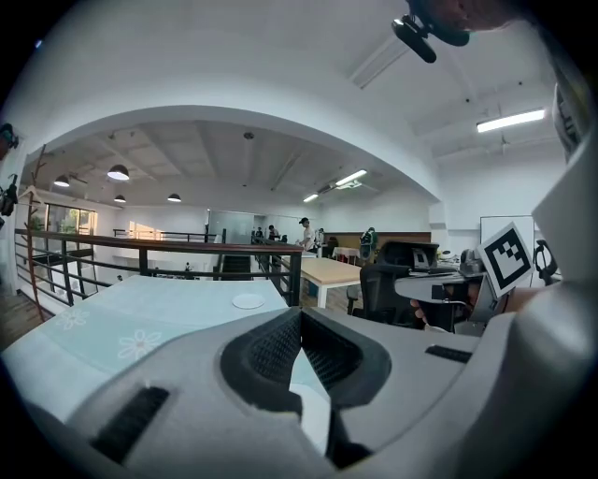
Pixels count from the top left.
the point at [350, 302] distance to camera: 987 millimetres
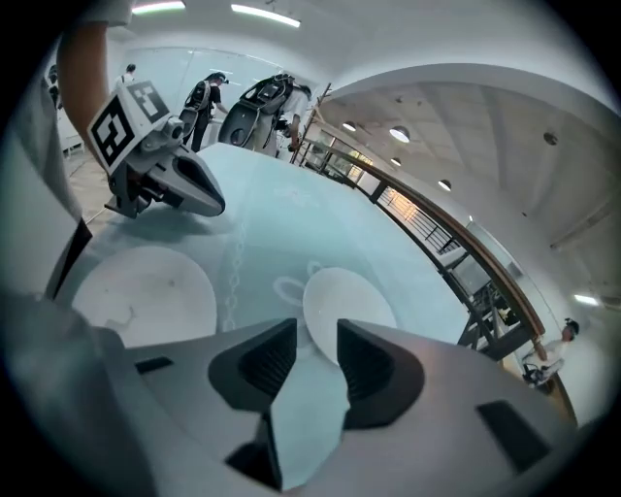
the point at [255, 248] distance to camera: 206 millimetres
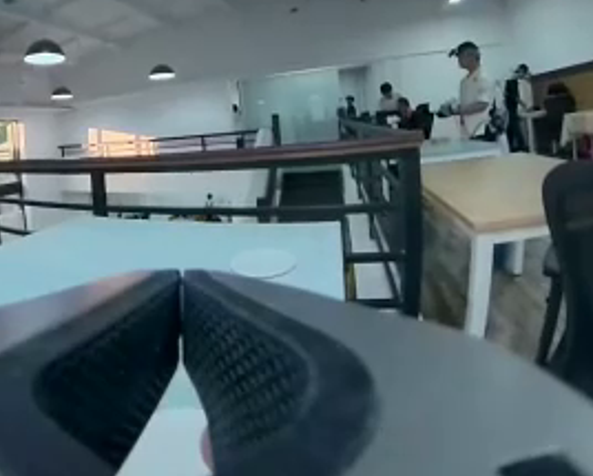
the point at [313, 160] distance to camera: 1176 millimetres
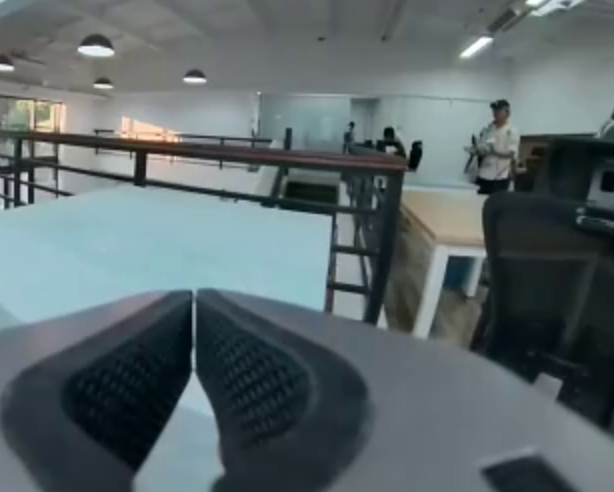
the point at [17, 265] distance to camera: 453 millimetres
